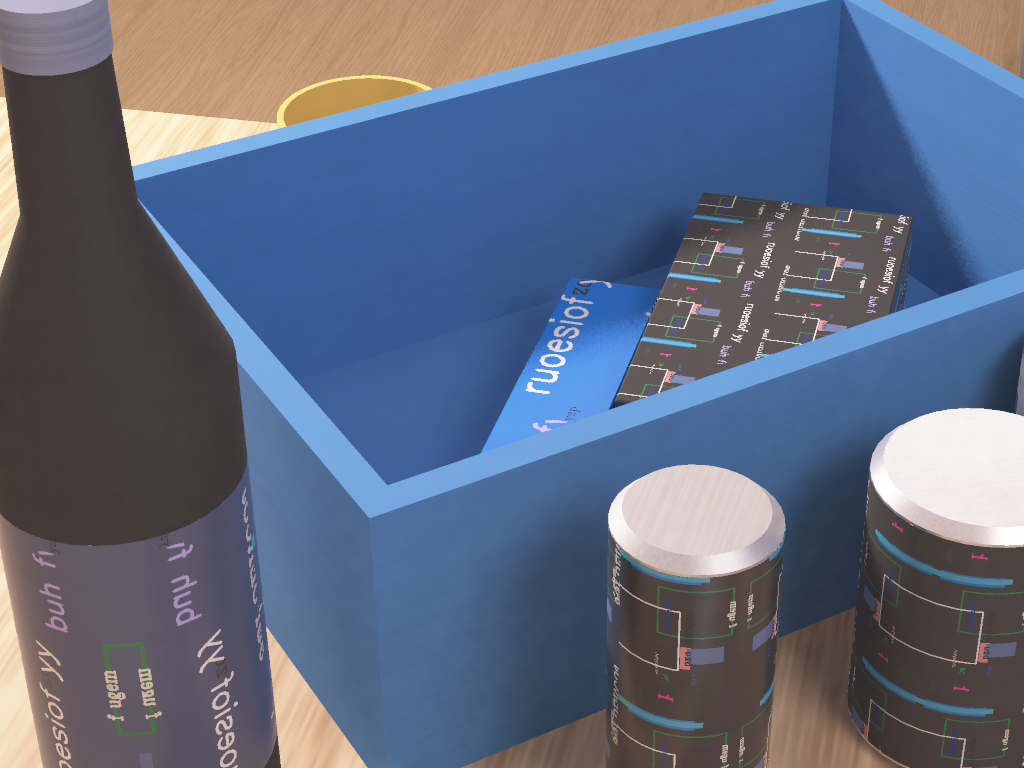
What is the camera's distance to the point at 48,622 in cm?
60.4

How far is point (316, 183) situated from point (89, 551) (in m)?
0.319

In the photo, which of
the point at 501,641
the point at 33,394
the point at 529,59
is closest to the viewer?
the point at 33,394

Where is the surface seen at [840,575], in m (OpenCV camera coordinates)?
(0.123, 0.072, 0.771)

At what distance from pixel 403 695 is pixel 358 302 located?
0.268 meters

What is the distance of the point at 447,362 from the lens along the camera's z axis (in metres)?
0.926

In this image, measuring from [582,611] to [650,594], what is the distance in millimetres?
104

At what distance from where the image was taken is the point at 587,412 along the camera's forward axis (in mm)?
823

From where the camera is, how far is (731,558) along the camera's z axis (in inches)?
23.60

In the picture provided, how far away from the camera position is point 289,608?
2.449 ft

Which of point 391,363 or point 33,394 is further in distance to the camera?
point 391,363

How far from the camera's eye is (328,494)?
66.8cm

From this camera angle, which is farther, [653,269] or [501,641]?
[653,269]

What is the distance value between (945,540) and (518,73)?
1.119ft

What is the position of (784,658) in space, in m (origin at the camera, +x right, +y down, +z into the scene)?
(0.101, 0.101, 0.761)

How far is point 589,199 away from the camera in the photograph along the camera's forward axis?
0.950 metres

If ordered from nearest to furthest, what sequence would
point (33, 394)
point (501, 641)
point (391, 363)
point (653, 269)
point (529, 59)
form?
point (33, 394)
point (501, 641)
point (391, 363)
point (653, 269)
point (529, 59)

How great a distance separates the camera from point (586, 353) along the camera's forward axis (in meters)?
0.859

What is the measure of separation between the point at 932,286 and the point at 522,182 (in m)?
0.203

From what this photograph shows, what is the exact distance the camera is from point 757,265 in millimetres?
883

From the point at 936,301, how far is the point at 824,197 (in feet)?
0.959

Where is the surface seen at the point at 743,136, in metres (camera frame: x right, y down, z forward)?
(0.110, -0.117, 0.978)

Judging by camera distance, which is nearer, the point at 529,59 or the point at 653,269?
the point at 653,269
